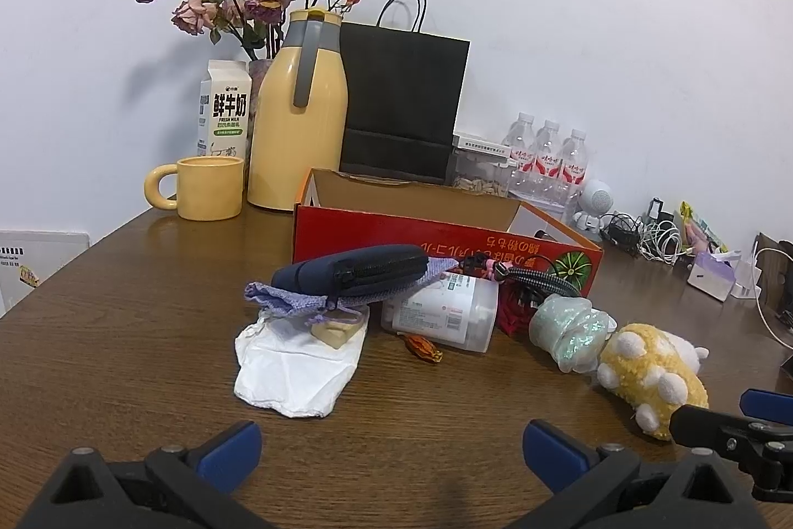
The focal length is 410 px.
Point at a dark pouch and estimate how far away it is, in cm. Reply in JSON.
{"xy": [369, 270], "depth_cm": 24.4}
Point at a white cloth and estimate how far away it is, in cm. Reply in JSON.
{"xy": [289, 372], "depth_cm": 24.1}
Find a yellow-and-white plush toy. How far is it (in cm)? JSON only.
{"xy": [650, 367], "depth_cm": 24.9}
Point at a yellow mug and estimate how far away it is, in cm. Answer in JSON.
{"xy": [209, 183], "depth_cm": 47.6}
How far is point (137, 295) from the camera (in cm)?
30.7
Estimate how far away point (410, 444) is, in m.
0.22
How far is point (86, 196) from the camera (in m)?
0.76
